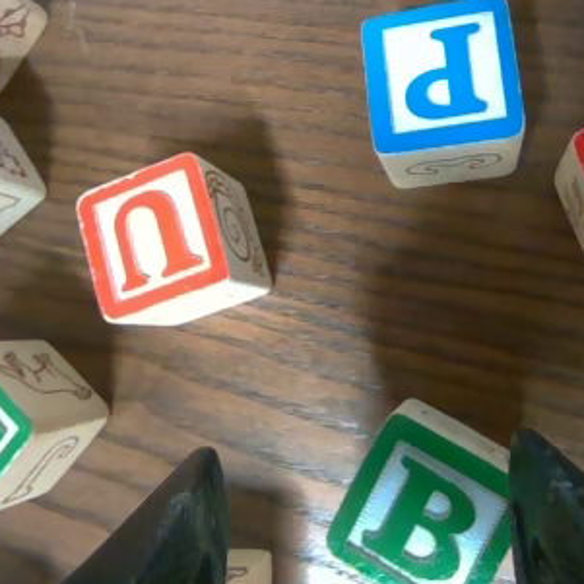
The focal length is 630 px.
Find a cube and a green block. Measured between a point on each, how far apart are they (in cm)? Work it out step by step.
Cube: pixel (447, 119), depth ≈ 12.4 cm
Green block: pixel (421, 522), depth ≈ 11.6 cm
Gap in the image plane ≈ 7.7 cm
Depth gap = 12.4 - 11.6 = 0.8 cm
Straight-line distance = √(gap in the image plane² + depth gap²) = √(7.7² + 0.8²) = 7.7 cm
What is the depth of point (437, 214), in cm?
15.3
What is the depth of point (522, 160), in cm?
15.0
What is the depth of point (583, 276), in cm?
14.4
